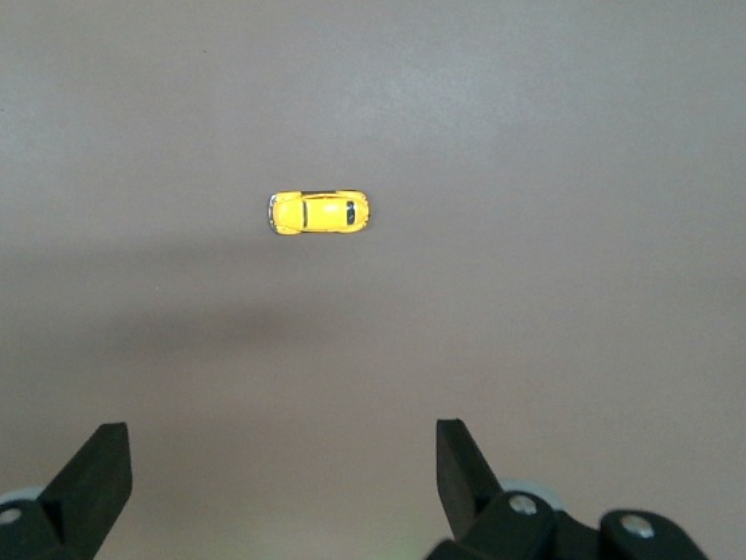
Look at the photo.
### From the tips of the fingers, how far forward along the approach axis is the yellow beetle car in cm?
39.7

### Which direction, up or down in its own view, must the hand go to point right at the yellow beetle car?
up

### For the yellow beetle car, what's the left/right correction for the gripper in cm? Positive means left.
-2.6

